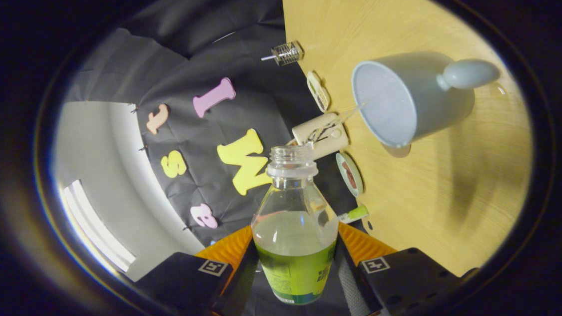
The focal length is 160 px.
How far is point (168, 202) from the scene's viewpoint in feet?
3.751

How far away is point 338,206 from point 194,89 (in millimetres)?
1186

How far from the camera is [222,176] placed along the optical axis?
939 millimetres

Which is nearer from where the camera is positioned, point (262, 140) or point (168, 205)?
point (262, 140)

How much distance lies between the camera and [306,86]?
703mm

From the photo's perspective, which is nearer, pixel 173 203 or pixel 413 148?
pixel 413 148

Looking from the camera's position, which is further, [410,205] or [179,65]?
[179,65]

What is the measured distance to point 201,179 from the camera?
0.985 metres

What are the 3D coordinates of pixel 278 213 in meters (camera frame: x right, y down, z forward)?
(-0.002, 0.039, 0.095)

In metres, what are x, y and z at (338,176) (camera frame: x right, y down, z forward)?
(0.294, 0.113, 0.788)

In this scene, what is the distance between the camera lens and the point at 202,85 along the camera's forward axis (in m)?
0.795

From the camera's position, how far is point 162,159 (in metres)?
1.023

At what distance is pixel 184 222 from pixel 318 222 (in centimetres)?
153.9

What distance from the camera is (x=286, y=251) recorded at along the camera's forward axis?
83mm

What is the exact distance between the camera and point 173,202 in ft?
3.665

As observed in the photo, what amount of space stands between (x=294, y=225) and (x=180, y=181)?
1.235 meters

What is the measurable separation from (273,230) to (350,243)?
5.4cm
